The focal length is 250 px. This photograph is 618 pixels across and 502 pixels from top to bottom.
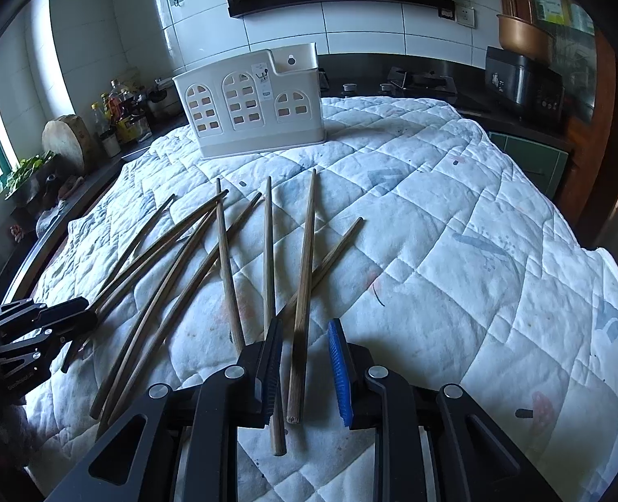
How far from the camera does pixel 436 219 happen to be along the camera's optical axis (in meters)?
0.194

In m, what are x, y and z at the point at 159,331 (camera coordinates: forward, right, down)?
(0.144, -0.103, 0.054)

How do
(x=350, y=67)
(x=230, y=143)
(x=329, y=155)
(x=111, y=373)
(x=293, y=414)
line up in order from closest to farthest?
(x=293, y=414) → (x=111, y=373) → (x=329, y=155) → (x=230, y=143) → (x=350, y=67)

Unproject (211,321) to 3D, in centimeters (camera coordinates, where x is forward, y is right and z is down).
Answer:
(15.0, -6.3, 4.5)

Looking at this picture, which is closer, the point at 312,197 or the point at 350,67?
the point at 312,197

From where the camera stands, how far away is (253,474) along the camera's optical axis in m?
0.085

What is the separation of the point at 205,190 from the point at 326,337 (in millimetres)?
227

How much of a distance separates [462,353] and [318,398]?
0.279 ft

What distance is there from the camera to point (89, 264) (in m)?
0.220

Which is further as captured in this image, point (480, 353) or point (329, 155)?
point (329, 155)

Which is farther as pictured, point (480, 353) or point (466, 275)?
point (466, 275)

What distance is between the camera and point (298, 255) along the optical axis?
0.602ft

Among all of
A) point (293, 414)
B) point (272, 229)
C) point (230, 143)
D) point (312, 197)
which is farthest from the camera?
point (230, 143)

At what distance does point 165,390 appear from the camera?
0.060 metres

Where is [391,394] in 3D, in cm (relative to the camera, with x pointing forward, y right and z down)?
(6.1, 2.4, 4.1)

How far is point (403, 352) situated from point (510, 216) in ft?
0.588

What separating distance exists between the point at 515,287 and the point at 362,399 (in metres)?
0.154

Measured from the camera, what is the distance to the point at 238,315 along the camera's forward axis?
0.480ft

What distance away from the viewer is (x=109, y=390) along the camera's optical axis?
0.114m

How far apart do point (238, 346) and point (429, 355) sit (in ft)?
0.356

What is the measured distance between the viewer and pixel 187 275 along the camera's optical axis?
0.184m

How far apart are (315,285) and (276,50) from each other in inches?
12.70

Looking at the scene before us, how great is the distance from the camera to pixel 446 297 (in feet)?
0.468
